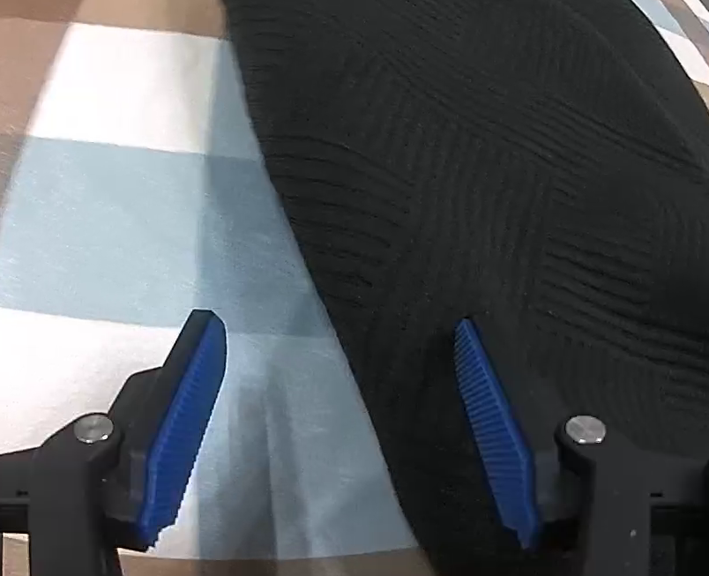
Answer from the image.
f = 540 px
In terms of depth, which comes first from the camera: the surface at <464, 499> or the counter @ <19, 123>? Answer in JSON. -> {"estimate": "surface at <464, 499>"}
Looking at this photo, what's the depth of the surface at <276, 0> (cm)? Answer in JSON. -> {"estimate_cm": 17.8}
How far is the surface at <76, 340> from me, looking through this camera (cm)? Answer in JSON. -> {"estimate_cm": 14.5}
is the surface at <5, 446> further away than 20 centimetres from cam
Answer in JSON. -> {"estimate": false}
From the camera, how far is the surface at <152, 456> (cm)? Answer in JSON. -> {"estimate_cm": 7.7}
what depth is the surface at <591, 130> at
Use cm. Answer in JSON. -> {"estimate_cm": 21.2}
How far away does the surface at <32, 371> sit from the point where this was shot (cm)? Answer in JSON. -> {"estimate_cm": 13.7}
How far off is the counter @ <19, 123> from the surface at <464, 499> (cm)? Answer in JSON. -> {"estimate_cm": 19.4}
